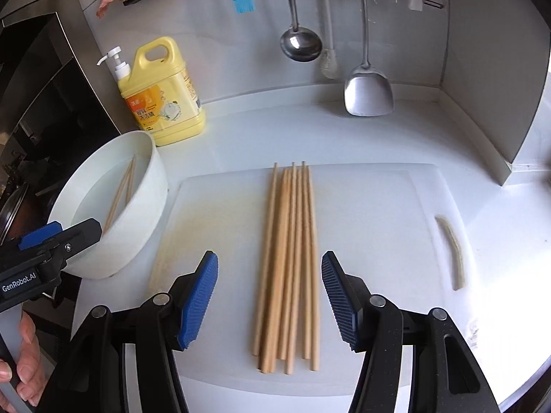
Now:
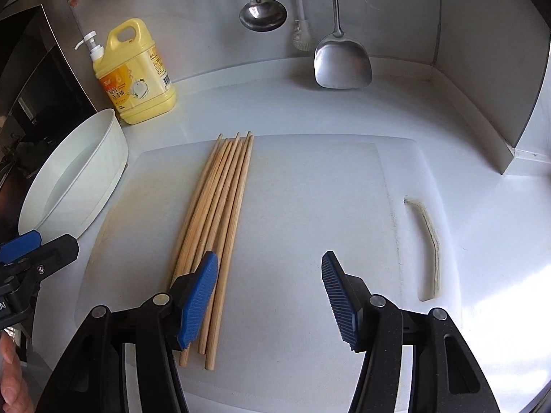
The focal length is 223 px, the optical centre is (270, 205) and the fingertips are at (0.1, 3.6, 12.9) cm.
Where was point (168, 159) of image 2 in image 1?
[222, 186]
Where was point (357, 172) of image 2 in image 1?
[399, 197]
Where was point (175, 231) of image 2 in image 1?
[255, 258]
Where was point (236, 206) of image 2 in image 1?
[313, 232]
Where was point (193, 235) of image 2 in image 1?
[280, 260]
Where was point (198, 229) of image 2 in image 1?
[283, 255]
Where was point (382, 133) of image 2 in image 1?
[410, 159]
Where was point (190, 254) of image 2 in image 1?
[281, 278]
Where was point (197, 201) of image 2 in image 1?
[274, 230]
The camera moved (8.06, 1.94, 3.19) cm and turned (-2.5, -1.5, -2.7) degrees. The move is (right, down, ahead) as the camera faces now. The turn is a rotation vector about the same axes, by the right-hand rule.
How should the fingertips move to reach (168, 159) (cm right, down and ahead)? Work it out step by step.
Same point in image 1: (222, 186)
Lens distortion: too large to triangulate
Depth ≈ 27.5 cm
Right of the camera ≈ -13.7 cm
Down from the camera ≈ -6.2 cm
Offset = (right, down, depth) - fingertips = (-13.7, -6.2, 27.5) - (0.1, 3.6, 12.9) = (-13.8, -9.8, 14.6) cm
Between the fingers? no
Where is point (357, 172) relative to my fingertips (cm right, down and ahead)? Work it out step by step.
Same point in image 1: (399, 197)
Lens distortion: too large to triangulate
Depth ≈ 20.6 cm
Right of the camera ≈ 8.6 cm
Down from the camera ≈ -3.3 cm
Offset = (right, down, depth) - fingertips = (8.6, -3.3, 20.6) - (0.1, 3.6, 12.9) = (8.5, -6.9, 7.7) cm
Between the fingers? no
